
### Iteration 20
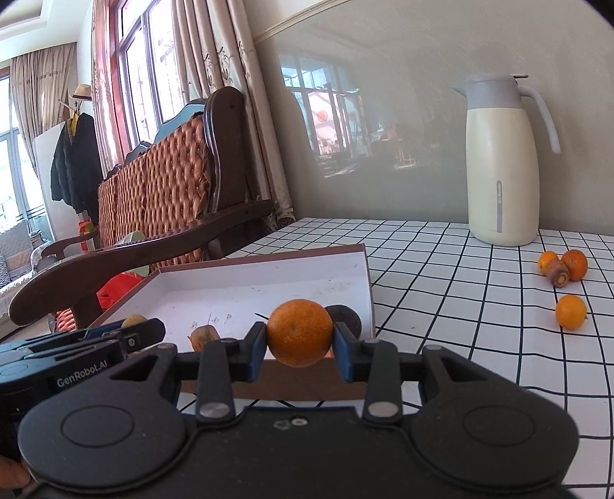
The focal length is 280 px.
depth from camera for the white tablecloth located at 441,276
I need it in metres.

0.341


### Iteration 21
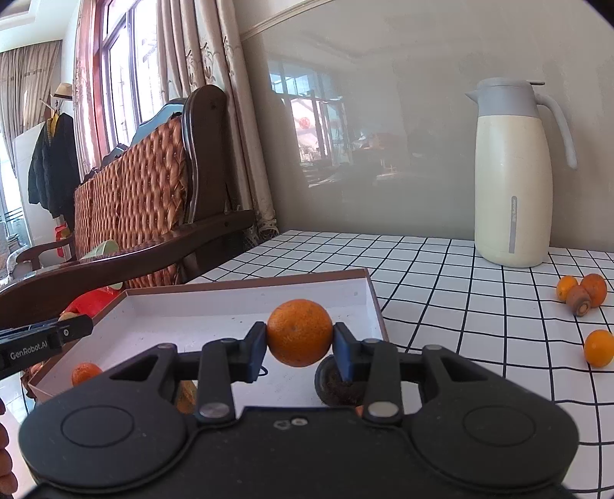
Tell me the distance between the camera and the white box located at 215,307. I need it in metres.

0.346

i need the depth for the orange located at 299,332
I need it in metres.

0.130

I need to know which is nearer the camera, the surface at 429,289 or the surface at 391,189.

surface at 429,289

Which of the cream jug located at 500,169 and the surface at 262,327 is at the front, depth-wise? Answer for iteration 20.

surface at 262,327

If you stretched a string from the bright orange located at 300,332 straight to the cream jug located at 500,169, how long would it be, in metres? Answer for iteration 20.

0.395

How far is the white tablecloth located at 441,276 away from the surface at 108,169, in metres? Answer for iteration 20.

2.090

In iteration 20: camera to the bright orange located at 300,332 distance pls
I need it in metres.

0.131

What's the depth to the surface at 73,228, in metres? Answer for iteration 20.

1.987

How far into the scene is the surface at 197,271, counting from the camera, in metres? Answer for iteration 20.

0.428

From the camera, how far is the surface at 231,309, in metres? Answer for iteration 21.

0.344

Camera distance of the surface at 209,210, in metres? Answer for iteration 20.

0.710

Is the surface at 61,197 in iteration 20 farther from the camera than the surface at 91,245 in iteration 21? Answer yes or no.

yes

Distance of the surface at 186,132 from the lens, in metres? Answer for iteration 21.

0.588

